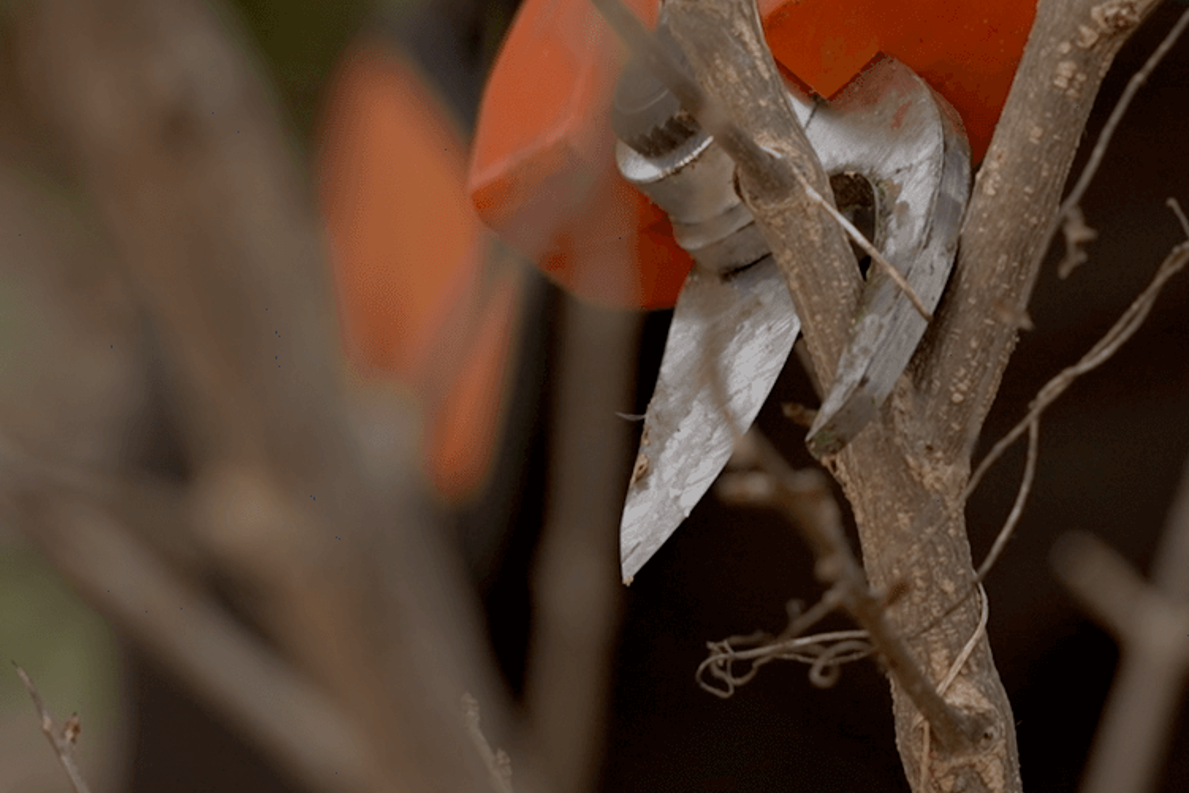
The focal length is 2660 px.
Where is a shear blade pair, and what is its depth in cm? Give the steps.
Pixel: (760, 307)
Endpoints: (621, 575), (936, 100)
Apparent size = √((936 − 621)² + (575 − 100)²) = 570 px
Real size ≈ 8.6 cm
Depth = focal length × real size / apparent size = 2660 × 8.6 / 570 = 40.1 cm
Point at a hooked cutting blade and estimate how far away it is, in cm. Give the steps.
Pixel: (903, 228)
Endpoints: (839, 450), (906, 67)
Apparent size = √((906 − 839)² + (450 − 67)²) = 389 px
Real size ≈ 5.8 cm
Depth = focal length × real size / apparent size = 2660 × 5.8 / 389 = 39.7 cm
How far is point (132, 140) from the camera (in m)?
0.213
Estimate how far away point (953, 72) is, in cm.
42.0
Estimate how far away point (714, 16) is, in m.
0.333
